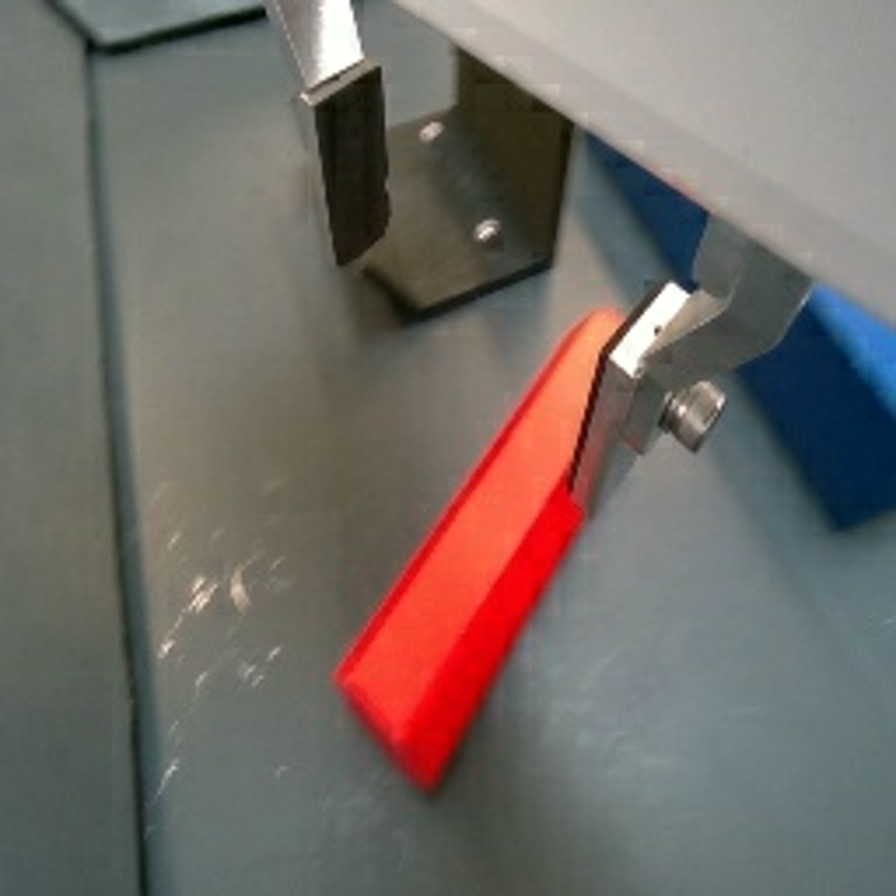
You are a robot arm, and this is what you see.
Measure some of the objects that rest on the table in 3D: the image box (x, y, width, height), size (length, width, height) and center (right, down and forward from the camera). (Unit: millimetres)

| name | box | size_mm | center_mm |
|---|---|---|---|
| red block | [336, 312, 287, 476] | [149, 36, 37] | [25, 22, 202] |

